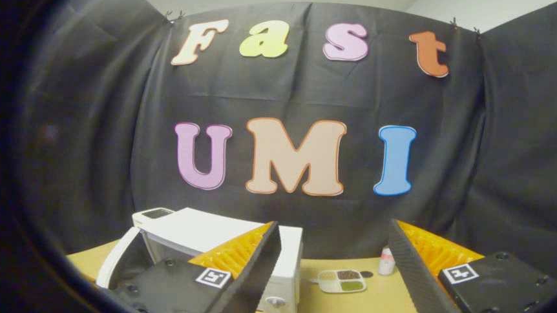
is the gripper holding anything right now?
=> no, the fingers are open with nothing between them.
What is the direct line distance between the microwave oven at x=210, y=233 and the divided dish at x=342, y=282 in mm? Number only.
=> 487
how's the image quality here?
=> it's a bit soft and low-res, with dark, distorted edges, but the main things are still easy to make out.
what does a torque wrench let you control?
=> how tightly a bolt is turned
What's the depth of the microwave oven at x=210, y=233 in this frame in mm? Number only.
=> 536
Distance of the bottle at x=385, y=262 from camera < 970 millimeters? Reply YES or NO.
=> YES
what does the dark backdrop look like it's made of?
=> it looks like fabric, since it hangs with creases and folds.
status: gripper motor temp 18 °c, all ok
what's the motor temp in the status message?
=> 18 °c
